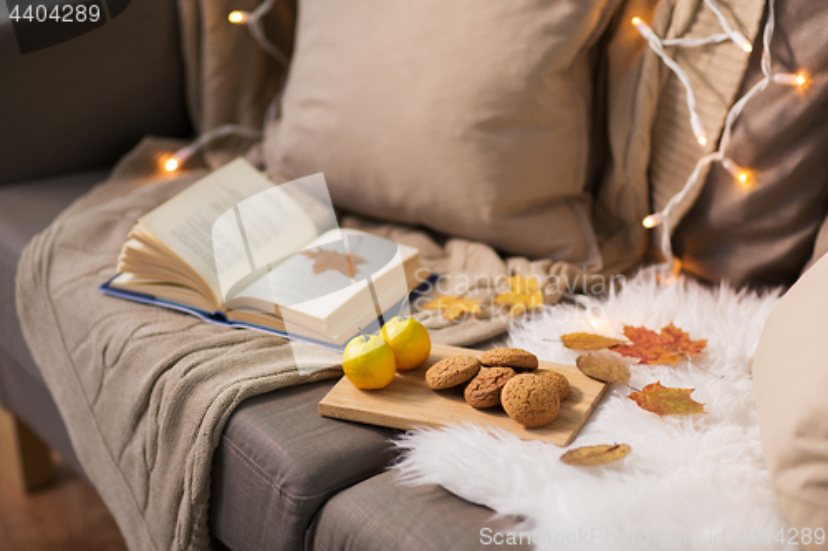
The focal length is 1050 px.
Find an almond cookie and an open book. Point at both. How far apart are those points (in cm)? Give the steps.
Almond cookie: at (530, 399), depth ≈ 88.6 cm
Open book: at (264, 258), depth ≈ 110.0 cm
Difference across the image ≈ 28.2 cm
Depth difference = 110.0 - 88.6 = 21.4 cm
Total distance = √(difference across the image² + depth difference²) = √(28.2² + 21.4²) = 35.4 cm
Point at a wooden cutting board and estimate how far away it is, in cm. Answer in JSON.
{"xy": [452, 404], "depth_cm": 93.6}
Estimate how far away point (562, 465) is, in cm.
85.6
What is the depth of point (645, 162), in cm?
120.2
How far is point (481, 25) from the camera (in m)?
1.167
